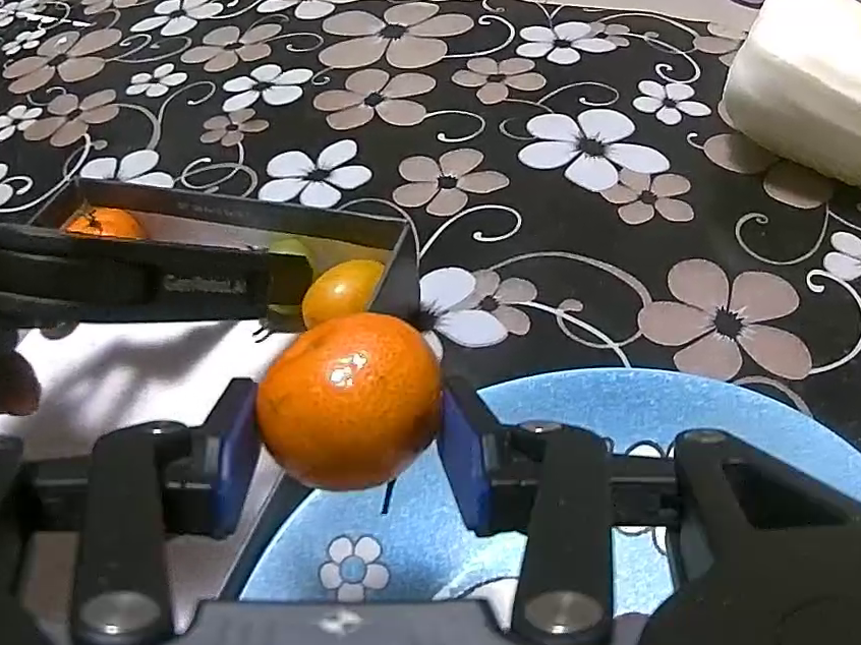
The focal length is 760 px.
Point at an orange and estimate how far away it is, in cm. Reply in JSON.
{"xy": [351, 400], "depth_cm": 12.5}
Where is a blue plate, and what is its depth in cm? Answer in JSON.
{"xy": [351, 551], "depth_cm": 21.2}
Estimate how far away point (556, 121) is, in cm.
39.8
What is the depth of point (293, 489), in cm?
21.0
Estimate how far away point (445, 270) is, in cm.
32.5
